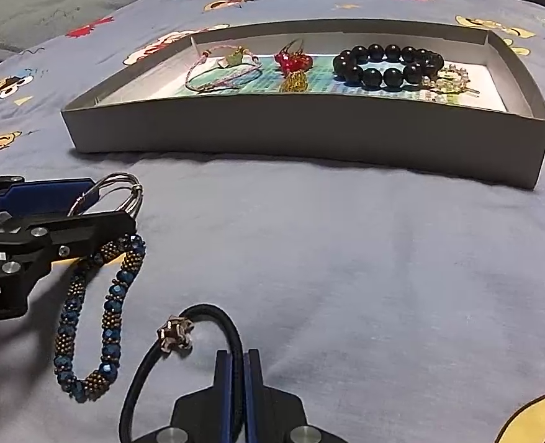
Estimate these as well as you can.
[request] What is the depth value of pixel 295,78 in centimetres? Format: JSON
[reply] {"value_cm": 28.3}
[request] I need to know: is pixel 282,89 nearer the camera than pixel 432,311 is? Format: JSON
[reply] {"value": false}
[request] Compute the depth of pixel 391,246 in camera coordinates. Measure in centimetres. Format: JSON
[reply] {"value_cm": 13.1}
